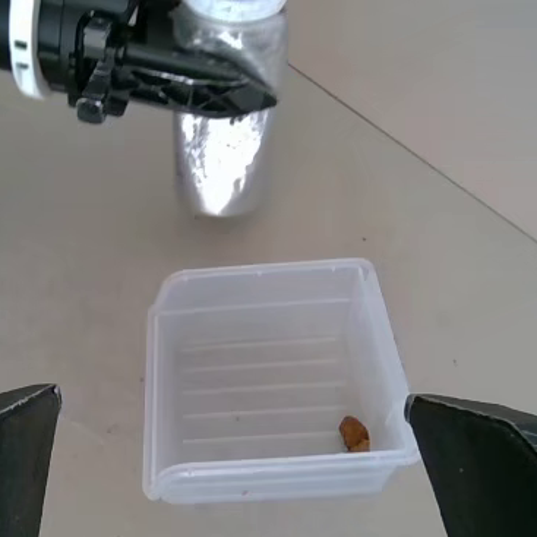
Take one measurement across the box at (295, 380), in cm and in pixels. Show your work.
Actual size ≈ 11.3 cm
Opposite edges: (145, 390), (404, 373)
Size in the image = √((404 - 145)² + (390 - 373)²) = 260 px
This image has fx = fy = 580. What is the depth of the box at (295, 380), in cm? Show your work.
Distance from the camera = focal length × actual size / size in the image = 580 × 11.3 / 260 = 25.2 cm
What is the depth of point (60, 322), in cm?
30.8
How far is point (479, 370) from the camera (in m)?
0.274
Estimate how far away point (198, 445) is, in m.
0.261
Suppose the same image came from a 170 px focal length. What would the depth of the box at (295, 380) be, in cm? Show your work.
Distance from the camera = focal length × actual size / size in the image = 170 × 11.3 / 260 = 7.4 cm
